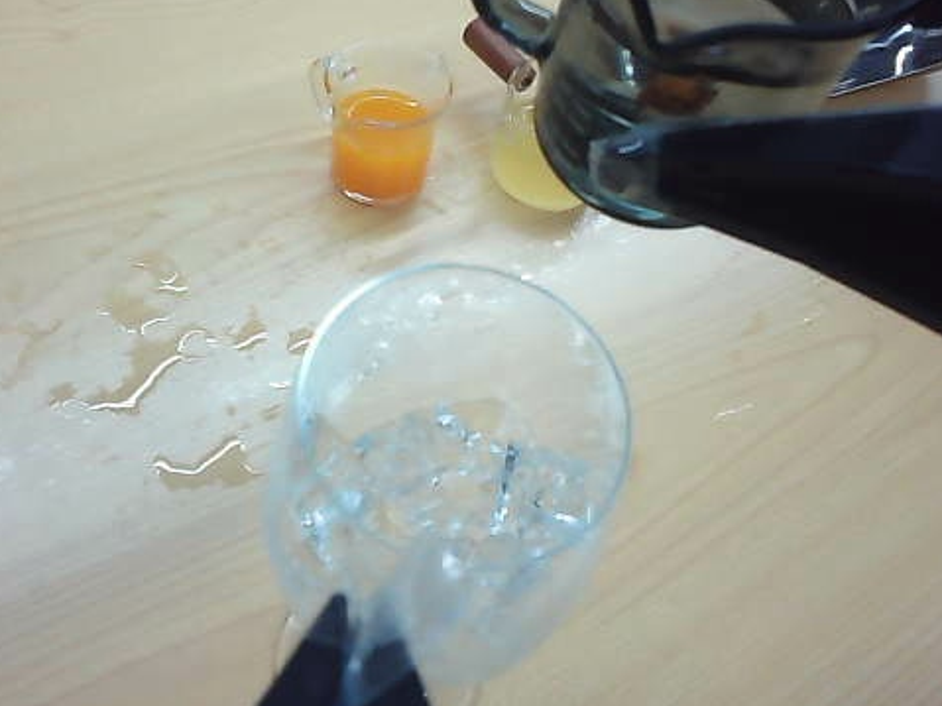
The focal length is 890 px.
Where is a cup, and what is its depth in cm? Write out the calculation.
Pixel: (380, 93)
Edges: (372, 42), (408, 200)
Size in pixels = sqrt((408 - 372)^2 + (200 - 42)^2) = 162 px
True size: about 8.3 cm
Distance = focal length * true size / size in pixels = 890 * 8.3 / 162 = 45.6 cm
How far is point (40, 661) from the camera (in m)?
0.31
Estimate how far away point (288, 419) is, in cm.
37.5
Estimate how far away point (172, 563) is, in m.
0.34
